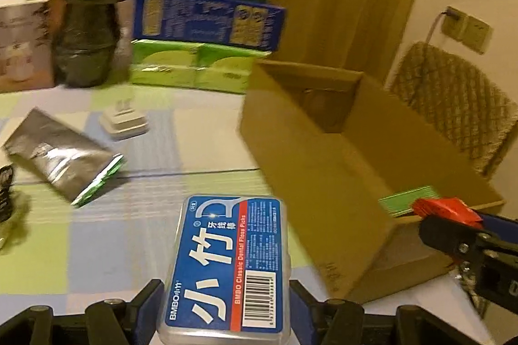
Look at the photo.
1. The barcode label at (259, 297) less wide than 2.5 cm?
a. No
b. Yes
b
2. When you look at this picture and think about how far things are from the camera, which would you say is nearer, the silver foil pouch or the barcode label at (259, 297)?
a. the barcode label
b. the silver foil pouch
a
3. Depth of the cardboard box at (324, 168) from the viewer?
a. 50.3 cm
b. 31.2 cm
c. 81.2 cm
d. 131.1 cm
b
